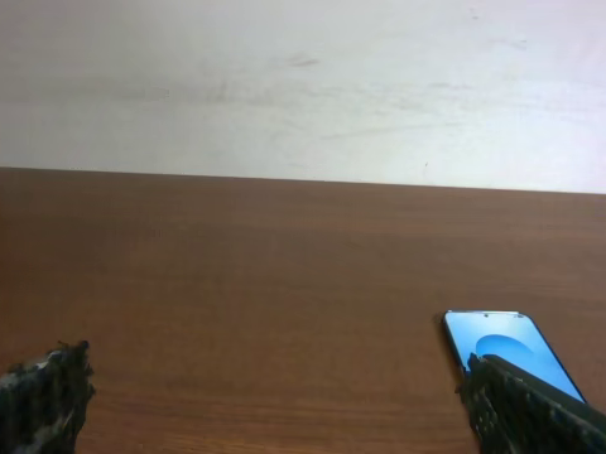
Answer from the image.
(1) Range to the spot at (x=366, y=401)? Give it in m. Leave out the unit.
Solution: 0.290
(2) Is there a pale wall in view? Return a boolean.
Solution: True
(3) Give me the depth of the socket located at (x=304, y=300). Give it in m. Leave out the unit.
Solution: Not visible.
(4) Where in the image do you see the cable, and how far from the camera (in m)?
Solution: Not found.
